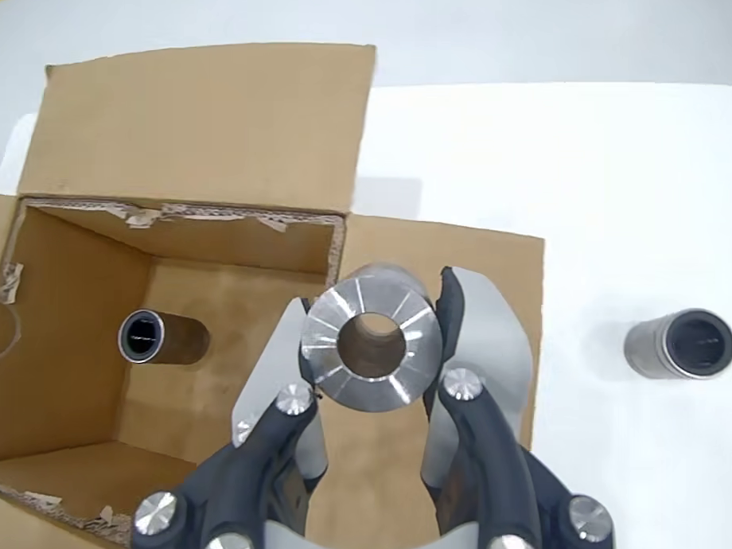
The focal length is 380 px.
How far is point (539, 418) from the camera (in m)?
0.342
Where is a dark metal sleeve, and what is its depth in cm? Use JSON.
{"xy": [158, 337], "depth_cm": 34.7}
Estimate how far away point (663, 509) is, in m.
0.305
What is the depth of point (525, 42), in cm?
112.9
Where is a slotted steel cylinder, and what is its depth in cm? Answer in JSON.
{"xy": [371, 347], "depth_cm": 10.1}
